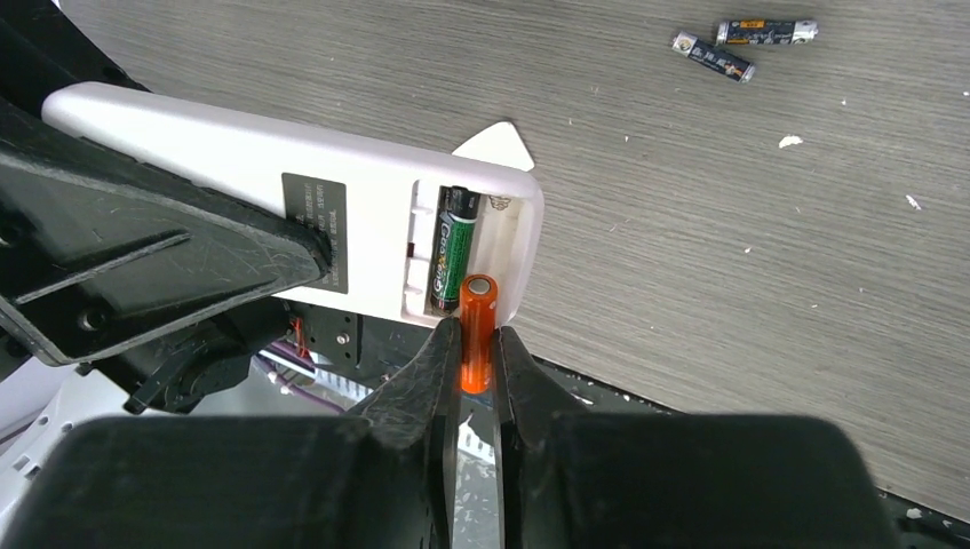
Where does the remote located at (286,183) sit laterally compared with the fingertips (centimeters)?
left 5.0 centimeters
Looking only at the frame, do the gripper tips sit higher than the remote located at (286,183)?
no
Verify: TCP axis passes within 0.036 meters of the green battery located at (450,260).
yes
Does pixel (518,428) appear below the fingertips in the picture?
yes
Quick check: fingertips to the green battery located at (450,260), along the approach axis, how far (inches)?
0.4 inches
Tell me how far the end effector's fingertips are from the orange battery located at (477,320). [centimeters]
1.7 centimeters
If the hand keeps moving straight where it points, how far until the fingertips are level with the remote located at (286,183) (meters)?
0.018 meters
